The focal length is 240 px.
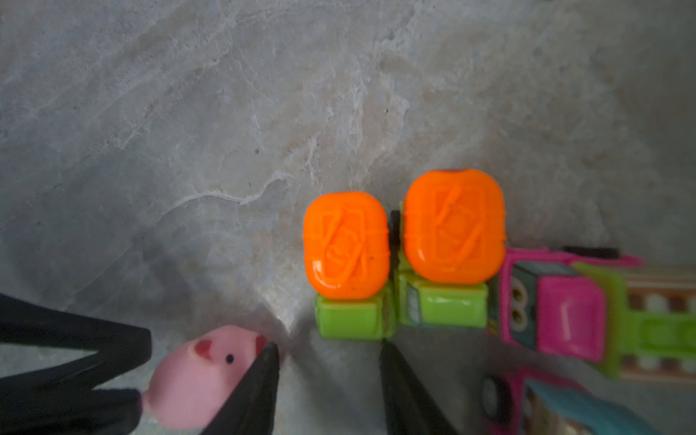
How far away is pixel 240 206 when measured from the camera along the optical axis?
11.2cm

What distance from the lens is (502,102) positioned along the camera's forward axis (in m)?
0.101

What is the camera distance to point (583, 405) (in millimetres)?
68

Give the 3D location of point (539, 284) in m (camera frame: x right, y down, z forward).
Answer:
(0.051, 0.017, 0.070)

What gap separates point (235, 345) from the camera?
93 mm

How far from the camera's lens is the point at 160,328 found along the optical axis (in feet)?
0.374

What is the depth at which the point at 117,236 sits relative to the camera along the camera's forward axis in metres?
0.121

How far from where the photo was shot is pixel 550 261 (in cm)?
7.8

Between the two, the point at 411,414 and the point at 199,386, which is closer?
the point at 411,414

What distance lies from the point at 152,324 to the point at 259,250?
0.220ft

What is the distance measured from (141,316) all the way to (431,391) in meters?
0.138

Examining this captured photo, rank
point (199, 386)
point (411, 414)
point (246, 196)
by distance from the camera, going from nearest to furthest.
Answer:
point (411, 414) → point (199, 386) → point (246, 196)

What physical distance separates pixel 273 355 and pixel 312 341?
2.2cm

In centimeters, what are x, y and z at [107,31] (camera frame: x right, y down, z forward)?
(-13.8, -10.1, 13.0)

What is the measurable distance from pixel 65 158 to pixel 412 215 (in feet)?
0.634

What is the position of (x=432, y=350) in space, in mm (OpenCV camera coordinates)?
(32, 49, 98)

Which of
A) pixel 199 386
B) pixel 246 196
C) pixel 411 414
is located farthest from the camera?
pixel 246 196

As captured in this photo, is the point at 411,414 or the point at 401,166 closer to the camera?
the point at 411,414

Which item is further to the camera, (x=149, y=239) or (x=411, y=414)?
(x=149, y=239)

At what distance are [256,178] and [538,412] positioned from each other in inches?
4.83

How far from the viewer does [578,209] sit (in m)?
0.095

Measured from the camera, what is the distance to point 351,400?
101mm

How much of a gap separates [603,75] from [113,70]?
0.229 metres
